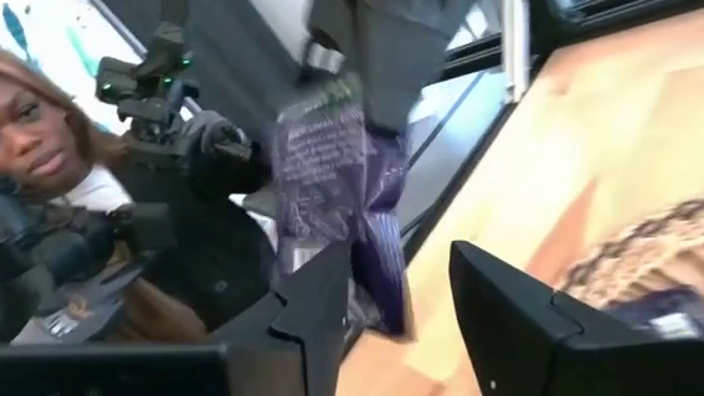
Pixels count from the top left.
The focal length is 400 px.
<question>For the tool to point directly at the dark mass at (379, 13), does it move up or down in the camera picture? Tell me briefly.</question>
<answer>Up in the wrist-cam view.</answer>
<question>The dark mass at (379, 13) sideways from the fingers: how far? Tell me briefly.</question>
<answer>Roughly 0.007 m to the left for the dark mass at (379, 13).</answer>
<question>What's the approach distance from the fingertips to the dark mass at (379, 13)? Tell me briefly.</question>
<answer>Roughly 0.037 m ahead of the tips.</answer>
